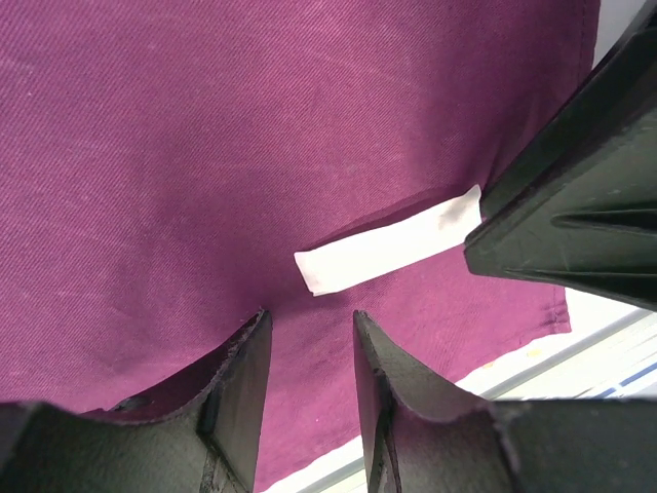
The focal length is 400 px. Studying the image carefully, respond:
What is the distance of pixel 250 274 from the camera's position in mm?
138

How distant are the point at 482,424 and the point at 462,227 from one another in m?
0.13

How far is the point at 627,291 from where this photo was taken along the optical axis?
0.11 meters

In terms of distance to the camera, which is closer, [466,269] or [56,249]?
[56,249]

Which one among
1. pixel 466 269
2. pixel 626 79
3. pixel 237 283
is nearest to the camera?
pixel 626 79

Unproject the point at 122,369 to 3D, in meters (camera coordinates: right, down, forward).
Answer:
(-0.075, 0.042, 0.141)

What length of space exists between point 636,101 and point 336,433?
193 millimetres

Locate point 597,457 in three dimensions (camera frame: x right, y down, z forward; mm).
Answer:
(21, 16, 31)

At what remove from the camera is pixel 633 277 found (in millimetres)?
109

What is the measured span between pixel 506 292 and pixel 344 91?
0.13 metres

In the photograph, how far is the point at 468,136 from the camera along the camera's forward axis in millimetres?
137

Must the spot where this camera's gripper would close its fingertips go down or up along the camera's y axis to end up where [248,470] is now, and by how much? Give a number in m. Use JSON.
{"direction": "down", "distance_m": 0.032}

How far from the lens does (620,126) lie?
8.5 cm

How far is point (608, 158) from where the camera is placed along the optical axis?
92 mm

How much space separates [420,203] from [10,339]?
0.457 ft

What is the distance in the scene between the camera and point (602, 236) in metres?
0.11

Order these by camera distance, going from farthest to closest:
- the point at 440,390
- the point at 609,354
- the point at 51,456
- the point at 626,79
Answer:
the point at 609,354 → the point at 626,79 → the point at 440,390 → the point at 51,456

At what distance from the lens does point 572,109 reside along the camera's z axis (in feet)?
0.39

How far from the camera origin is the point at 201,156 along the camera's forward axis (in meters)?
0.11

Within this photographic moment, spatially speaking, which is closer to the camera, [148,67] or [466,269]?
[148,67]

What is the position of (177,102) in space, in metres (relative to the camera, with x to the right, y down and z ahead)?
(-0.040, -0.037, 0.101)

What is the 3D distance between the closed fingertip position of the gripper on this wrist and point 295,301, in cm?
0.9

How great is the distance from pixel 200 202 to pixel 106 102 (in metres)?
0.04

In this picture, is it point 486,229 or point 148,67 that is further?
point 486,229

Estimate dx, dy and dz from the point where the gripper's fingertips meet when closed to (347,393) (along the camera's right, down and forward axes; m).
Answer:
(0.014, 0.046, 0.048)

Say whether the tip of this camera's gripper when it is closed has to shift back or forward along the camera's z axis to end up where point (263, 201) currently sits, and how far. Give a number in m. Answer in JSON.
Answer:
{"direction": "back", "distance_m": 0.024}

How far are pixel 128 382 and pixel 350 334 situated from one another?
0.286 ft
